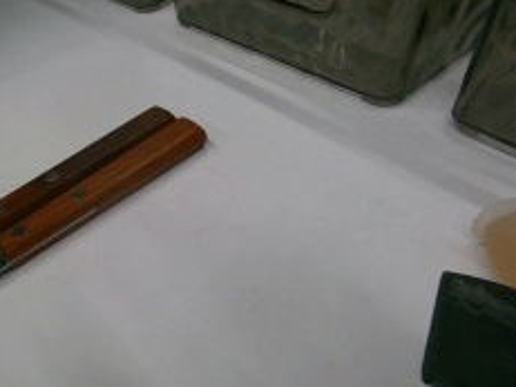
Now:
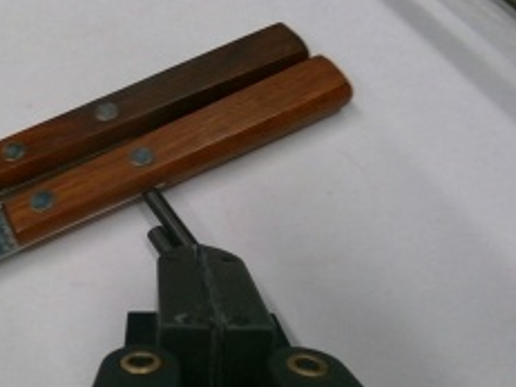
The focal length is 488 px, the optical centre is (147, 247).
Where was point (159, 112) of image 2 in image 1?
[86, 170]
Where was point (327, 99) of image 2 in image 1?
[189, 140]
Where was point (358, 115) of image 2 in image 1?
[215, 146]
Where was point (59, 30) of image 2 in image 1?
[18, 143]
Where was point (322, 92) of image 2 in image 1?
[185, 136]
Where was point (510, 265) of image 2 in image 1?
[318, 205]
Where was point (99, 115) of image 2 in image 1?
[48, 178]
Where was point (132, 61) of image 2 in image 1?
[68, 150]
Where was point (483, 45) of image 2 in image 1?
[287, 93]
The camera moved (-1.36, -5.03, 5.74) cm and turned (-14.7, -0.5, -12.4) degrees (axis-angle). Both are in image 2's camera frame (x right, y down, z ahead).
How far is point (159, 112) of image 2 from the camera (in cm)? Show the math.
Match in image 1: (86, 170)
Lens distortion: small
With the camera's turn undone = (86, 170) rotated by (14.7, 0.5, 12.4) degrees = (119, 22)
Parallax in y = 22 - 112 = -90 px
Pixels from centre = 22 - 247 = -225 px
Depth = (focal length * move down - pixels from centre * move ahead) / parallax = (488 * (-5.03) - (-225) * 5.74) / (-90) = (-2454.64 - (-1291.5)) / (-90) = -1163.14 / (-90) = 12.9 cm
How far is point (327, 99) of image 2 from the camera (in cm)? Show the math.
Match in image 1: (189, 140)
Lens distortion: small
With the camera's turn undone = (189, 140) rotated by (14.7, 0.5, 12.4) degrees = (236, 12)
Parallax in x = 236 - 327 = -91 px
Pixels from centre = 236 - 147 = 89 px
Depth = (focal length * move right - pixels from centre * move ahead) / parallax = (488 * (-1.36) - 89 * 5.74) / (-91) = (-663.68 - 510.86) / (-91) = -1174.54 / (-91) = 12.9 cm
